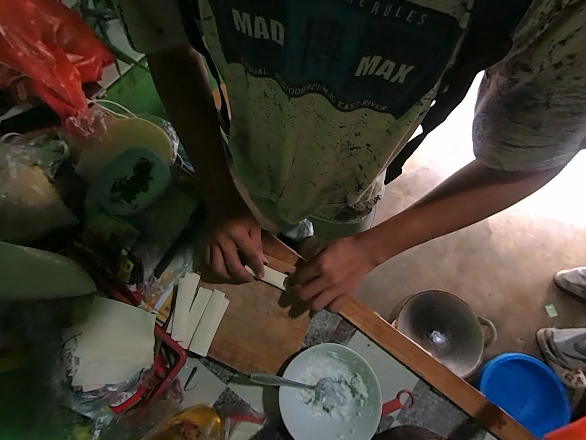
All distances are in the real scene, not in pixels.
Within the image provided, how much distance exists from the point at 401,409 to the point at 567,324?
1.33m

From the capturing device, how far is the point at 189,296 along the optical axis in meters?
0.44

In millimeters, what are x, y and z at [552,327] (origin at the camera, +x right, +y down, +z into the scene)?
(1188, 495, 1167)

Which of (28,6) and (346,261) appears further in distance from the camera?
(28,6)

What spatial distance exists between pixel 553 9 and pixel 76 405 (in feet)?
2.08

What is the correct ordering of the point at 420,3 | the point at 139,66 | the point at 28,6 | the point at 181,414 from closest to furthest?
the point at 420,3 < the point at 181,414 < the point at 28,6 < the point at 139,66

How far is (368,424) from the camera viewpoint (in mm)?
385

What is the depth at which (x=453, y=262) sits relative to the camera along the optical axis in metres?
1.29

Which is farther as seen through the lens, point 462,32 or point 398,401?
point 398,401

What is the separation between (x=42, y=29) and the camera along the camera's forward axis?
1.622ft

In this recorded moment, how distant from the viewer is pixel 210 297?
436mm

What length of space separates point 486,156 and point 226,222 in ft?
1.19

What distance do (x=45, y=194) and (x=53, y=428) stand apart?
0.35 metres

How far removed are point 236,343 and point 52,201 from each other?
0.41 meters

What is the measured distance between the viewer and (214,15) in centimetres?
20.8

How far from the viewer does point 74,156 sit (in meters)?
0.48

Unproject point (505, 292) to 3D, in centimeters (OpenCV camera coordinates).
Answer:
(105.7, 36.1, 126.4)

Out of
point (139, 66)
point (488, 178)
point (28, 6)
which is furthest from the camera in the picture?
point (139, 66)

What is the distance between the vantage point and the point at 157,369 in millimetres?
406

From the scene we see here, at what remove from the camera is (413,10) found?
16.1cm

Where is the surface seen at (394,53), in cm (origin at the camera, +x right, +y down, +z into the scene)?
(7.5, -12.4, 18.9)

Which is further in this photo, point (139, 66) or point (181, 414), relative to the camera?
point (139, 66)

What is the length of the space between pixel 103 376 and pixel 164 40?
480mm
